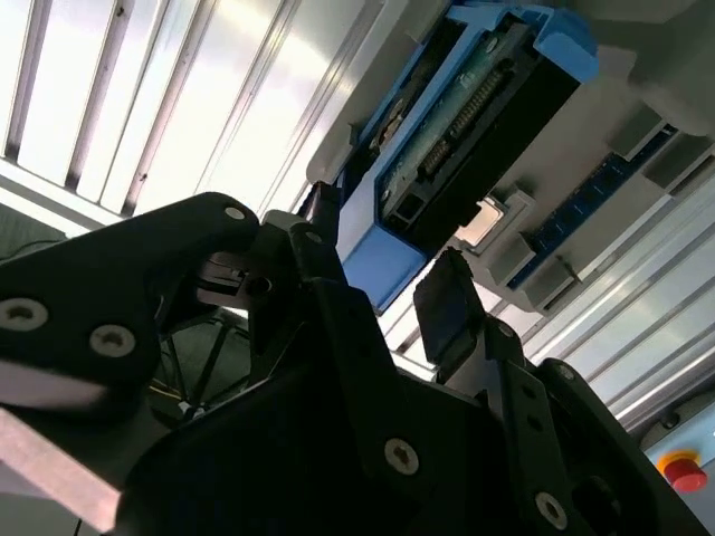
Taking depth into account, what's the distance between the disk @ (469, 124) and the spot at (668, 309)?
0.322 m
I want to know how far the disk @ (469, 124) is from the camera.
0.127 m
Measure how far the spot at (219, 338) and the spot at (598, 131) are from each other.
1.271 m
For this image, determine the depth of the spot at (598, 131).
0.270 m
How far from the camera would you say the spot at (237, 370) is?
1.505 m
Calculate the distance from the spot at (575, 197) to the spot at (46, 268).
0.295 m
